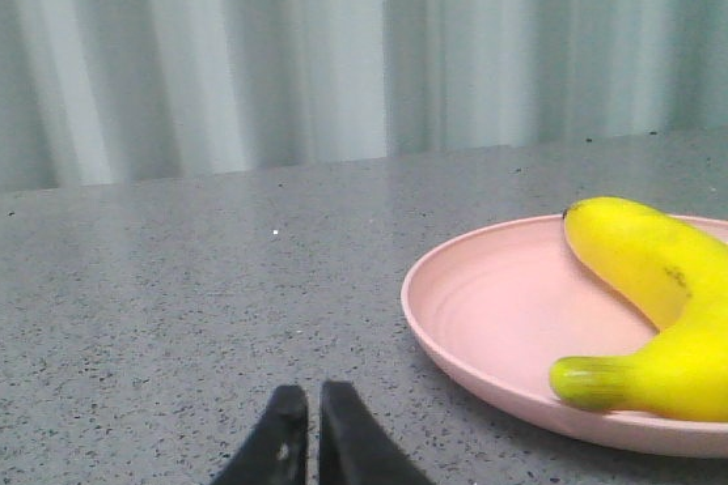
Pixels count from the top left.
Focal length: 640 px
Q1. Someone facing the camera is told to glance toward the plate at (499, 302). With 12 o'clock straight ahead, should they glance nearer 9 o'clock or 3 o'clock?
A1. 9 o'clock

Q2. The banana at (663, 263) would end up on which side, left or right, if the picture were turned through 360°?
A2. right

